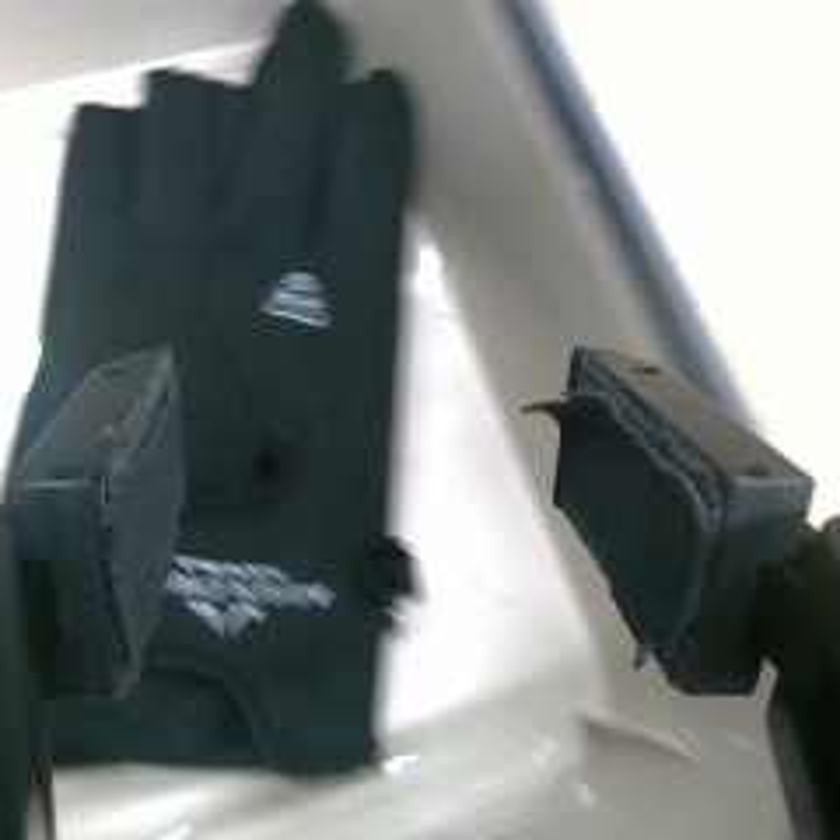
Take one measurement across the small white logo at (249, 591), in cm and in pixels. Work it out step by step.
True size: about 1.4 cm
Endpoints: (246, 624), (252, 564)
Size in pixels = sqrt((252 - 246)^2 + (624 - 564)^2) = 60 px
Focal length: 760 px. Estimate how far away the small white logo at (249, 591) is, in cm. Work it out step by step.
Distance = focal length * true size / size in pixels = 760 * 1.4 / 60 = 17.7 cm
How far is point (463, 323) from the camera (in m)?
0.24
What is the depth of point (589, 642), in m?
0.22
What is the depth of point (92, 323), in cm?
21.1
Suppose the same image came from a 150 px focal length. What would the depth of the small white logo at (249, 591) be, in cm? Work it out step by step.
Distance = focal length * true size / size in pixels = 150 * 1.4 / 60 = 3.5 cm
